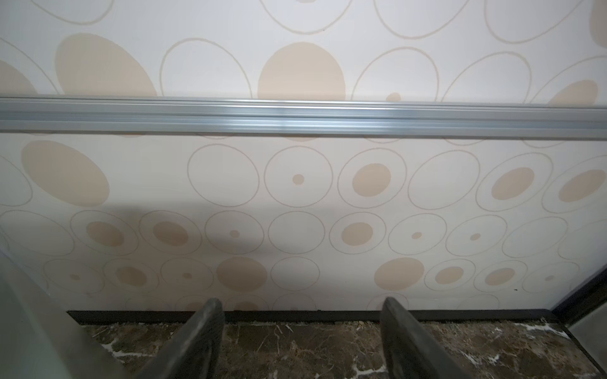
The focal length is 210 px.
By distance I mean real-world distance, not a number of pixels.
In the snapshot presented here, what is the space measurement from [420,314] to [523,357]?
0.618ft

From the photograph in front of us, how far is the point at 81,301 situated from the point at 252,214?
0.465m

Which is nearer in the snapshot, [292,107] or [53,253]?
[292,107]

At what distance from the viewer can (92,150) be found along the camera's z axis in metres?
0.288

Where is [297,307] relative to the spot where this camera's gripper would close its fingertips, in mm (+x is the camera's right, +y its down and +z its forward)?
(-6, 212, 413)

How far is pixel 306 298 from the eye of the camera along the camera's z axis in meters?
0.494

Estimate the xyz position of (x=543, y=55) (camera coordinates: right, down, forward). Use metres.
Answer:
(0.273, -0.141, 0.239)

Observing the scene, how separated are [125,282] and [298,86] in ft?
1.673

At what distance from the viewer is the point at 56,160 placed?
293mm

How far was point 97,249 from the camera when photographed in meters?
0.392

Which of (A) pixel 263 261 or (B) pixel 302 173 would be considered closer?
(B) pixel 302 173

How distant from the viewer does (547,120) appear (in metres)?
0.253

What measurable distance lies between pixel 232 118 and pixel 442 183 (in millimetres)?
322

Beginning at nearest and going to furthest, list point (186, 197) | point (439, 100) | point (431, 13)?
point (431, 13) < point (439, 100) < point (186, 197)

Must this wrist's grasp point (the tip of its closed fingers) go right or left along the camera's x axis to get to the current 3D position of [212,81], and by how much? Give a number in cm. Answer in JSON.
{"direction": "left", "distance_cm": 10.0}

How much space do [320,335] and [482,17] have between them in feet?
1.737

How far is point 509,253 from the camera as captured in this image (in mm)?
425

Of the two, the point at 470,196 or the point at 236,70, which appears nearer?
the point at 236,70

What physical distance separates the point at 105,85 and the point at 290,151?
22.4 cm

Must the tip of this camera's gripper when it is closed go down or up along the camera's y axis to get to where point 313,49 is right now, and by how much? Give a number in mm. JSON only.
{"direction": "up", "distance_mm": 191}

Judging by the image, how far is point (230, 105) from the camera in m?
0.237

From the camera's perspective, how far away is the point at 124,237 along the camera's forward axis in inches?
14.88

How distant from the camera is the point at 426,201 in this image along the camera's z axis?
0.353 meters

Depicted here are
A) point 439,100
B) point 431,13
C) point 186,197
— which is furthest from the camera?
point 186,197

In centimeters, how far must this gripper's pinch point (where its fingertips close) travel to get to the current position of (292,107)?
19.9

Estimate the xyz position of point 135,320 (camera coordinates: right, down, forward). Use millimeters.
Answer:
(-366, 272, 471)

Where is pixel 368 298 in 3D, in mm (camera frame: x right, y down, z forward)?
(158, 239, 498)
